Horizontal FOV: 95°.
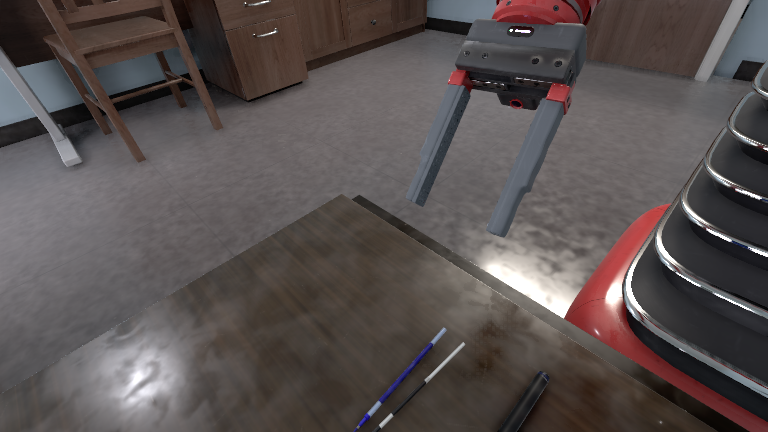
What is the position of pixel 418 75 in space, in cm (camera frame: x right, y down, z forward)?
(20.8, -84.8, 212.9)

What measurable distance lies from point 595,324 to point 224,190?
4.082 ft

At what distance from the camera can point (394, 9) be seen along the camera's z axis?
255.8 cm

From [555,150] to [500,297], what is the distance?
1.190m

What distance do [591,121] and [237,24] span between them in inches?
67.66

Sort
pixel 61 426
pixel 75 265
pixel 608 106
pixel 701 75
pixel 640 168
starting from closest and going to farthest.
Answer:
pixel 61 426
pixel 75 265
pixel 640 168
pixel 608 106
pixel 701 75

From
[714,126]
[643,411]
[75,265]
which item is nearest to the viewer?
[643,411]

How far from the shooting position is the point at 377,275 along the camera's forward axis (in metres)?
0.424

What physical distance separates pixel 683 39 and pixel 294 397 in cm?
239.2

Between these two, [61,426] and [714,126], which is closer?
[61,426]

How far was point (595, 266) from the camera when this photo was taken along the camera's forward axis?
0.938 metres

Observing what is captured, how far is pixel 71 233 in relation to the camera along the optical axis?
47.17 inches

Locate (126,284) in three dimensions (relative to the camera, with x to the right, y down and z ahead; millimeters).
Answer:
(-733, 195, 1004)

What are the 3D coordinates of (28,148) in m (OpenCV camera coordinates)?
(-1.742, -0.331, 1.728)

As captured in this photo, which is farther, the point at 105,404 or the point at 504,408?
the point at 105,404

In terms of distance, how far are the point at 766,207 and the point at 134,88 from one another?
2597 mm

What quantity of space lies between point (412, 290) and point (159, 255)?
996mm

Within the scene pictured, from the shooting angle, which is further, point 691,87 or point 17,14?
point 691,87

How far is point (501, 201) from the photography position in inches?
9.64

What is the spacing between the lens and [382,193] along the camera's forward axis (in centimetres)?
125.0

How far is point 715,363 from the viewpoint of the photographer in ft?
1.543

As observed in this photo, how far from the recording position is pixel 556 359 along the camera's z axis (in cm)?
33.1

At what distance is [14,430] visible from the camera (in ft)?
1.037
